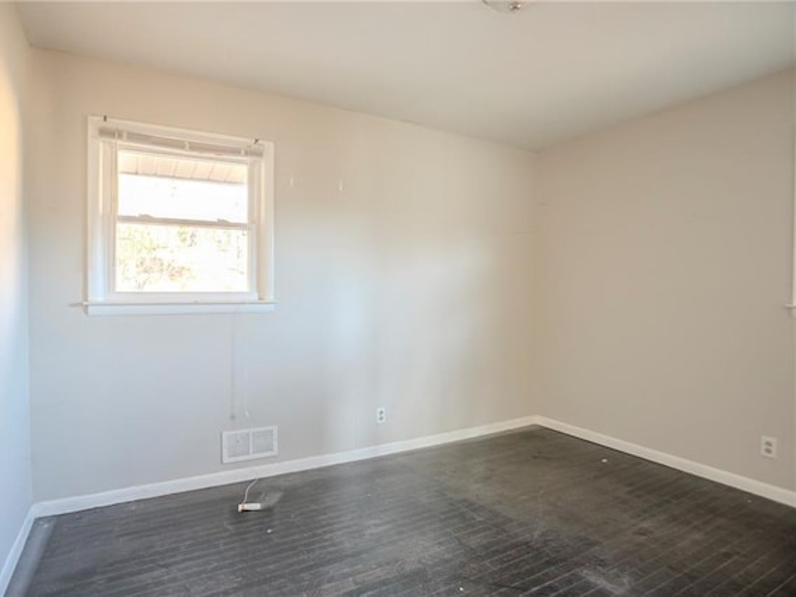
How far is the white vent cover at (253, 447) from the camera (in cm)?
297.6
